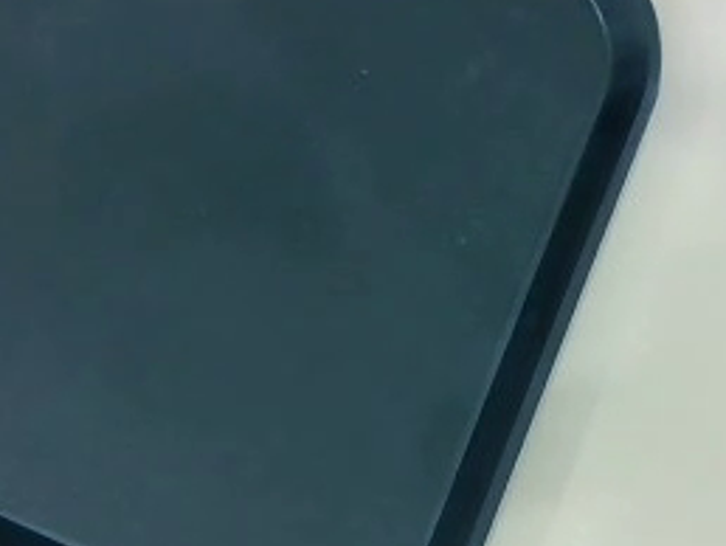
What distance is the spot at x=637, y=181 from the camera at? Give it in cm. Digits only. 33.0
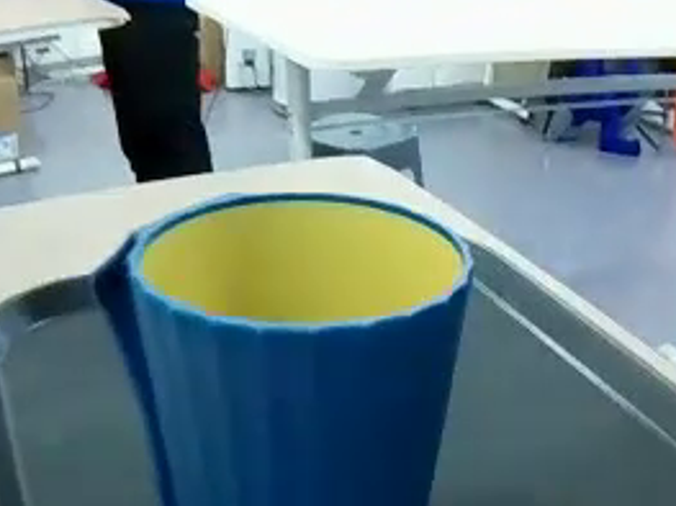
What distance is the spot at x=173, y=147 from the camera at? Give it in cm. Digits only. 187.9
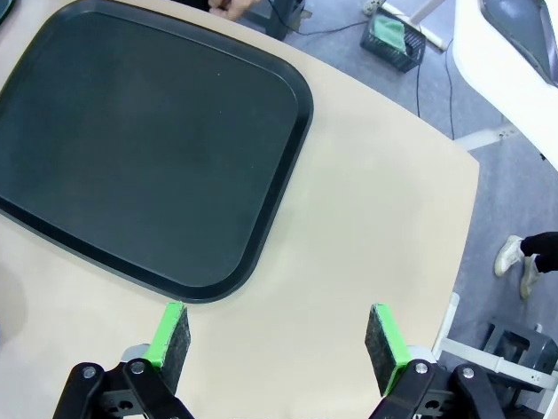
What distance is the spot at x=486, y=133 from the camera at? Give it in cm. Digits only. 68.8
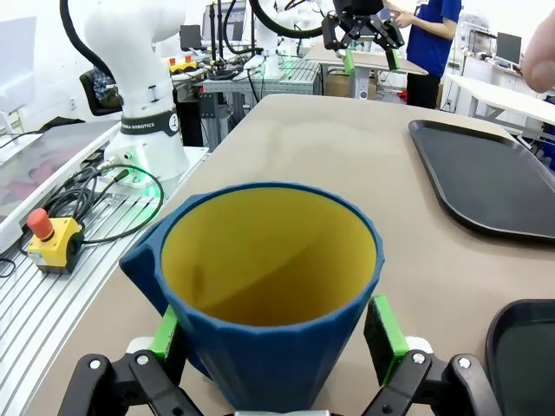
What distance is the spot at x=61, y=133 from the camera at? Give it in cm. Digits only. 81.8
